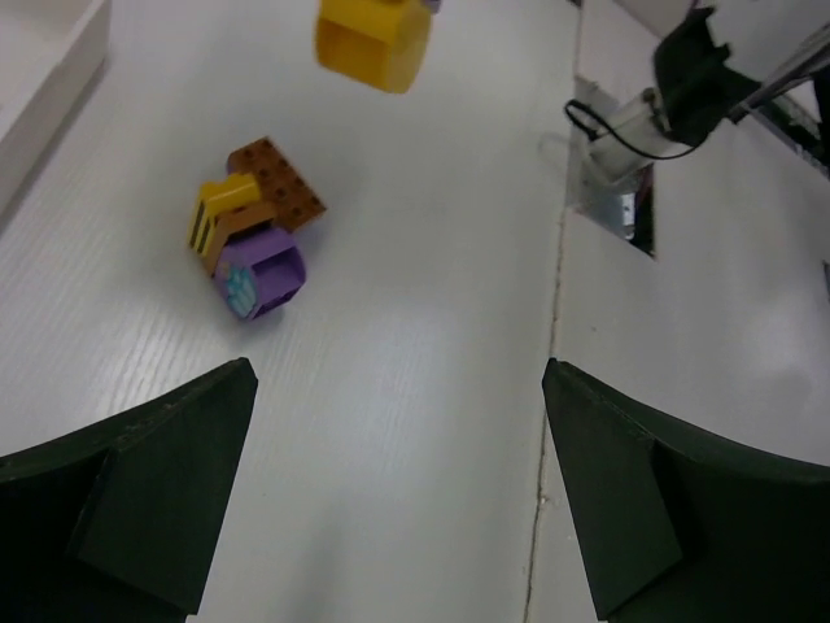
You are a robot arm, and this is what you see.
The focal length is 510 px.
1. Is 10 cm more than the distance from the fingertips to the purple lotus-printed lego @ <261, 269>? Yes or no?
No
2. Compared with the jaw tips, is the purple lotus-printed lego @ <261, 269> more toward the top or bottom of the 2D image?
The purple lotus-printed lego @ <261, 269> is nearer the top of the 2D image than the jaw tips.
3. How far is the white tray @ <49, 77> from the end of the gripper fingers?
Distance is 25.0 cm.
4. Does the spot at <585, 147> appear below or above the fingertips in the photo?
The spot at <585, 147> appears above the fingertips in the photo.
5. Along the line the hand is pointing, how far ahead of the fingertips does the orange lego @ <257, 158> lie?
Looks like 20.5 cm.
